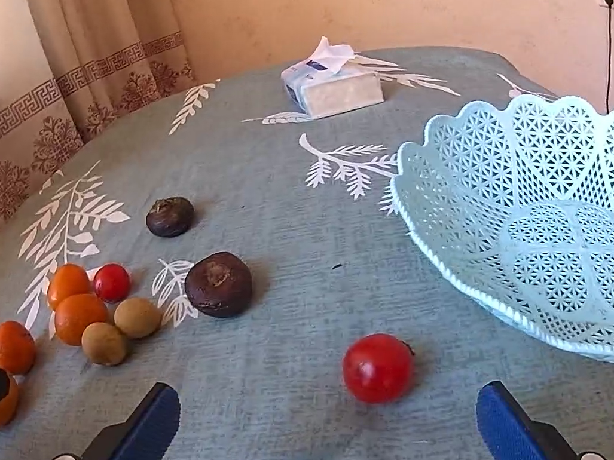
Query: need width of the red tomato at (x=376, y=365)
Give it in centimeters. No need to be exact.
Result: ~3 centimeters
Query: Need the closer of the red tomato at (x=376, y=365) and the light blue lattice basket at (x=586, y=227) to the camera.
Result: the red tomato
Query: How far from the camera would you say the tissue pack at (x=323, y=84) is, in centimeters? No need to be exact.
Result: ~36 centimeters
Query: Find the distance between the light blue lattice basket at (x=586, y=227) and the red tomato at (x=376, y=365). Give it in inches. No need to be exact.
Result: ~6 inches
